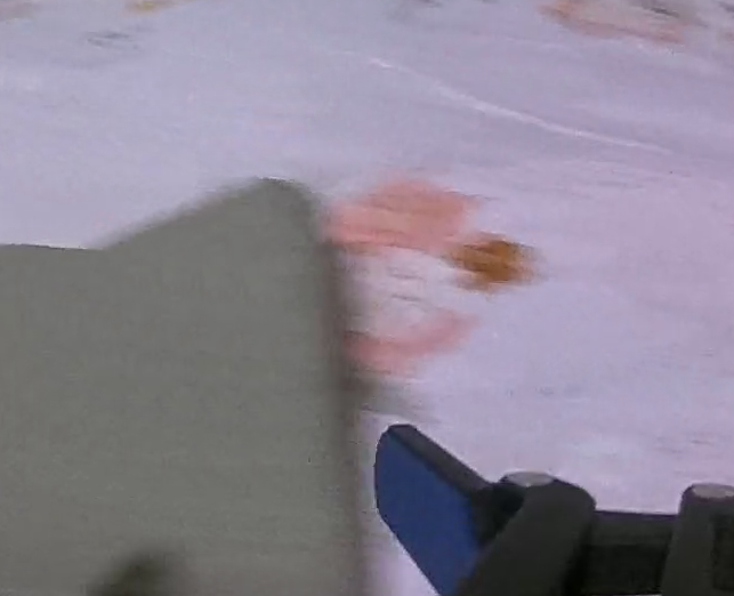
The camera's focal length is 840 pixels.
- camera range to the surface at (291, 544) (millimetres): 209
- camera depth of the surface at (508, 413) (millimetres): 249
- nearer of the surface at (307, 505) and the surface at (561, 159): surface at (307, 505)
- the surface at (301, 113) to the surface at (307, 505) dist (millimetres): 260
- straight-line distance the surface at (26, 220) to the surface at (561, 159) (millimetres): 245
